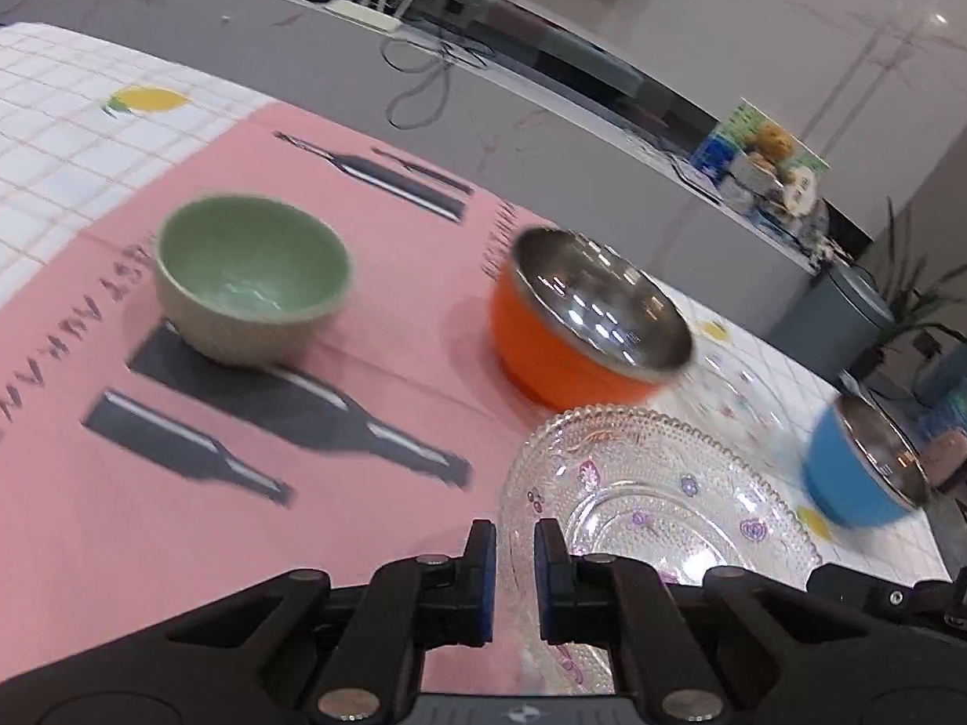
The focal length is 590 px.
So in this shot, is the steel bowl near (579, 294) right or left of the pale green ceramic bowl near (252, 273)?
A) right
B) left

A

In the photo, does the blue steel-lined bowl near (862, 471) lie right or left of the pale green ceramic bowl near (252, 273)?
A) right
B) left

A

Is the steel bowl near (579, 294) too wide for gripper fingers that max out at 50 mm?
A) No
B) Yes

B

With the blue steel-lined bowl near (862, 471) as the reference, is the pale green ceramic bowl near (252, 273) down or up on screen?
A) up
B) down

A

